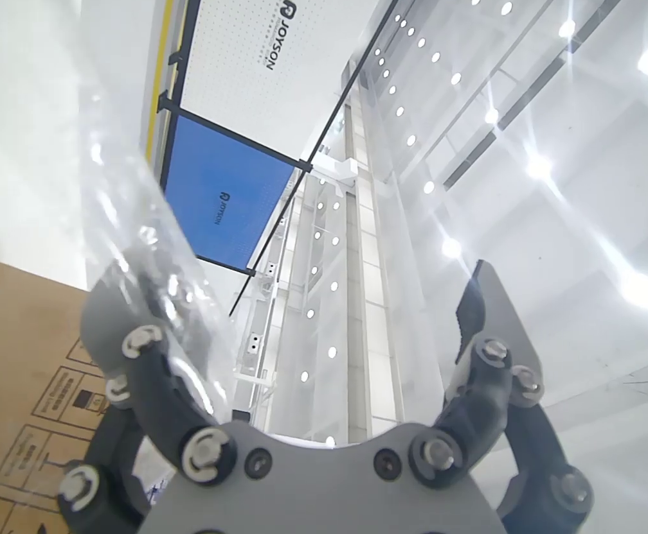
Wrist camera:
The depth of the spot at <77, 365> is 20 cm.
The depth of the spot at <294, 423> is 680 cm.
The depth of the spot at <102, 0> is 107 cm.
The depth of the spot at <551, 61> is 474 cm.
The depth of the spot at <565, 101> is 452 cm.
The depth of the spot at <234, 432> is 7 cm.
